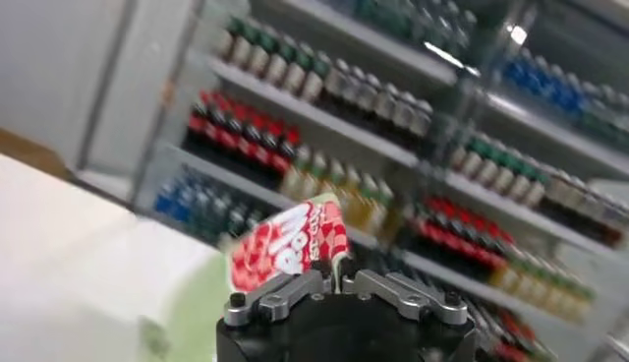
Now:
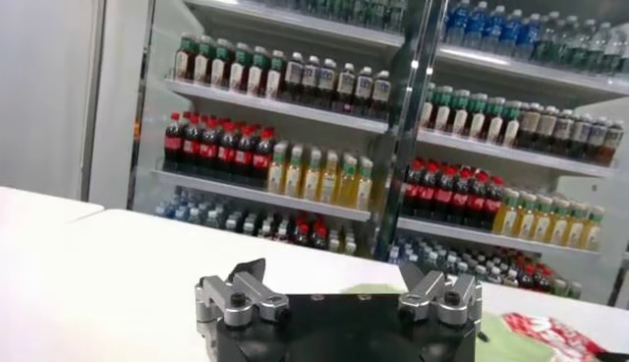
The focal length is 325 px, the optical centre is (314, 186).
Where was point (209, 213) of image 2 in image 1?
[217, 203]
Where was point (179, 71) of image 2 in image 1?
[218, 49]
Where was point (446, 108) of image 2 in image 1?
[476, 155]
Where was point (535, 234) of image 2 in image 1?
[529, 298]
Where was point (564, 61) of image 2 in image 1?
[605, 139]
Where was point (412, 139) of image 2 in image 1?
[436, 177]
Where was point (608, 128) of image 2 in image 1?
[628, 214]
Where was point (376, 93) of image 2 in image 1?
[414, 125]
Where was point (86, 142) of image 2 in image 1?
[100, 90]
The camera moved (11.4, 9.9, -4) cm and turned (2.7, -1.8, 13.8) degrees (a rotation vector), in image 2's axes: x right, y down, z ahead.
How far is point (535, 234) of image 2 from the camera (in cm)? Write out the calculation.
In image 1: (529, 298)
Lens distortion: small
With the camera's turn undone = (529, 298) rotated by (-2.7, 1.8, -13.8) degrees = (570, 260)
Disparity in x = 570 - 535 = 35 px
Pixels from centre = 570 - 314 = 256 px
Depth = (focal length · move right - pixels from centre · move ahead) / disparity = (325 · 11.4 - 256 · (-4)) / 35 = (3705 - (-1024)) / 35 = 4729 / 35 = 135.1 cm
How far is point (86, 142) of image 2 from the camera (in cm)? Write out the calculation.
In image 1: (100, 90)
Lens distortion: small
With the camera's turn undone = (100, 90) rotated by (-2.7, 1.8, -13.8) degrees = (102, 159)
Disparity in y = 159 - 142 = 17 px
Pixels from centre = 159 - 186 = -27 px
Depth = (focal length · move down - pixels from centre · move ahead) / disparity = (325 · 9.9 - (-27) · (-4)) / 17 = (3217.5 - 108) / 17 = 3109.5 / 17 = 182.9 cm
